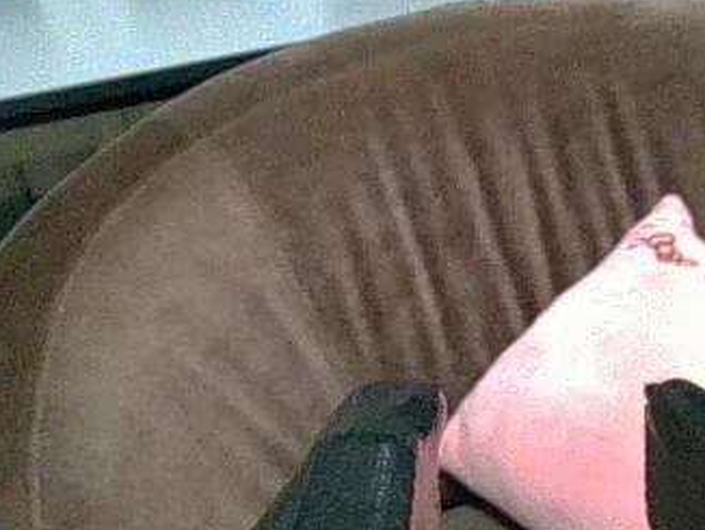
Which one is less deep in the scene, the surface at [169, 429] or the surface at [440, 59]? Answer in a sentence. The surface at [169, 429] is closest.
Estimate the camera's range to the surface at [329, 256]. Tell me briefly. About 65.4 cm.
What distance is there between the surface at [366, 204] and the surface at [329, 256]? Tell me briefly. Estimated: 4.8 cm.
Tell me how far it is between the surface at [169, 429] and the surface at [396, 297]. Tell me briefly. Around 19.9 cm, point to point.
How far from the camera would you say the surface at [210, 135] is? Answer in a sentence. It's 66.3 cm away.
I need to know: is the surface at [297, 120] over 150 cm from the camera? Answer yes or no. No.
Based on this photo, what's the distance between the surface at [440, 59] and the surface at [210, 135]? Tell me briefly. 18.7 cm or so.
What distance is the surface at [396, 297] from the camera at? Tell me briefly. About 66.5 cm from the camera.
